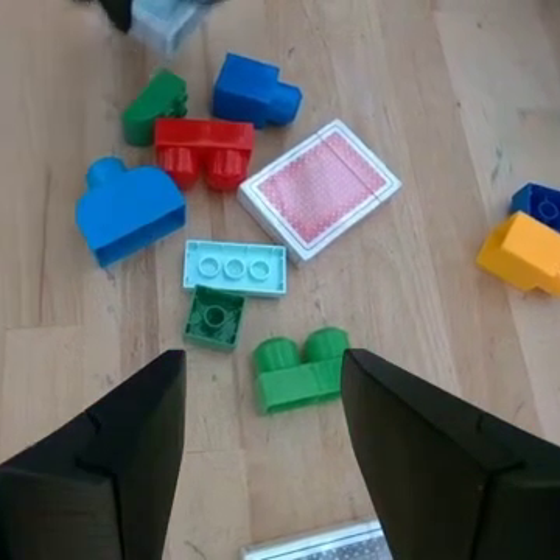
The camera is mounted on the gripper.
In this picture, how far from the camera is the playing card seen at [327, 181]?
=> around 33.3 cm
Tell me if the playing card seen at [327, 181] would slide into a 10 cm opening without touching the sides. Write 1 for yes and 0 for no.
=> 1
